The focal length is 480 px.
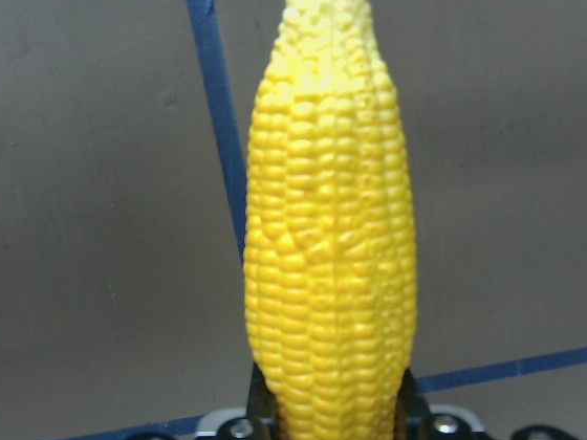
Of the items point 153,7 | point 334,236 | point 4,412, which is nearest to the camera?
point 334,236

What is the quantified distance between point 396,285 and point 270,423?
0.05 meters

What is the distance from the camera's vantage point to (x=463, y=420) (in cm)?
11.7

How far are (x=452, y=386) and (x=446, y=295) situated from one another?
5.2 cm

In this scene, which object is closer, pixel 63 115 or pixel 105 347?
pixel 63 115

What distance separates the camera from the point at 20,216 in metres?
0.21

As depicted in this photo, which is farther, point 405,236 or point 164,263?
point 164,263

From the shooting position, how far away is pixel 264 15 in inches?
7.40

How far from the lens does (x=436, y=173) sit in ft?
0.70

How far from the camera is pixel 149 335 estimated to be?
0.23 metres

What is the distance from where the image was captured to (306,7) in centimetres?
11.0

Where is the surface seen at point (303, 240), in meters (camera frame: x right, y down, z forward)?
(0.002, 0.005, 0.120)

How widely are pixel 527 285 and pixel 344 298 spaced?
0.491 feet

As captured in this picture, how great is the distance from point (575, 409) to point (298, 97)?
245 millimetres

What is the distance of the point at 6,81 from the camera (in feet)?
0.62

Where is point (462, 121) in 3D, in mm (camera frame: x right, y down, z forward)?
(72, -42, 206)

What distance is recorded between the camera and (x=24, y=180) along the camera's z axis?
204 mm

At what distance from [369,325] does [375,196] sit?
0.03 meters

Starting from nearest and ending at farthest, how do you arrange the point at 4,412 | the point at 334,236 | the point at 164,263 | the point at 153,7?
the point at 334,236
the point at 153,7
the point at 164,263
the point at 4,412

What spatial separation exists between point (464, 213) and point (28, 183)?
19.0 centimetres

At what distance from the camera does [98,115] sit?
0.645 feet

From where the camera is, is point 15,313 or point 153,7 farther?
point 15,313

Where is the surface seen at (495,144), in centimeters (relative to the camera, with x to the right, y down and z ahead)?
(8.8, -3.3, 21.0)
